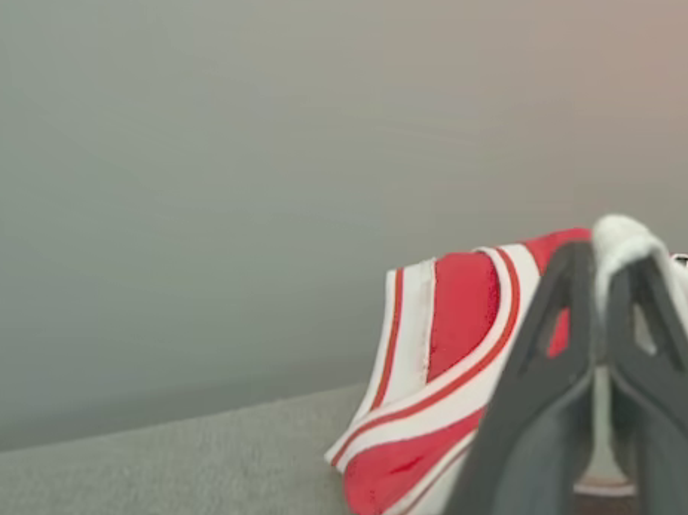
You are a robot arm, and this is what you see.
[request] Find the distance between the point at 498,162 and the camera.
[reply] 446 mm.
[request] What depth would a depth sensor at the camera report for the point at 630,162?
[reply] 450 mm.
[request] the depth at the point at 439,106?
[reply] 424 mm.
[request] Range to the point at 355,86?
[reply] 415 mm.
